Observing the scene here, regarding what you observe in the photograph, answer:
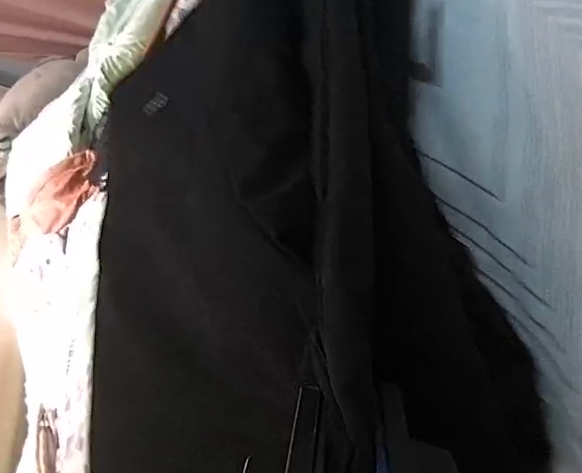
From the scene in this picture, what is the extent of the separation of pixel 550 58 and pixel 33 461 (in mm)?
793

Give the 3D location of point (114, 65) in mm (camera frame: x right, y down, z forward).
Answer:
(-414, -395, 1216)

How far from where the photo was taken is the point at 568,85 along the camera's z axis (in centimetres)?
13.4

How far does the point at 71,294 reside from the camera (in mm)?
914

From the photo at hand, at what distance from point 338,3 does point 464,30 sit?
0.154ft

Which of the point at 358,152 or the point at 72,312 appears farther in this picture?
the point at 72,312

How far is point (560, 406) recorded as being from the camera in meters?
0.111

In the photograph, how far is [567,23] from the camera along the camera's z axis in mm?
140

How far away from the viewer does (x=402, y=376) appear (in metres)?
0.129

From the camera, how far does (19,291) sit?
47.31 inches

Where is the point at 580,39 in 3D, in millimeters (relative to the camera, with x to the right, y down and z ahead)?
(79, -56, 134)

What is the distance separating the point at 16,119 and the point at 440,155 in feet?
5.306

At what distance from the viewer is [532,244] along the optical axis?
132mm

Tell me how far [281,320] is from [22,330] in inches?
47.48

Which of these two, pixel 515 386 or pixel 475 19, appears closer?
pixel 515 386

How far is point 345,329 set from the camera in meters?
0.124

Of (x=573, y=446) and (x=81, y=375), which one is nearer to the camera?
(x=573, y=446)
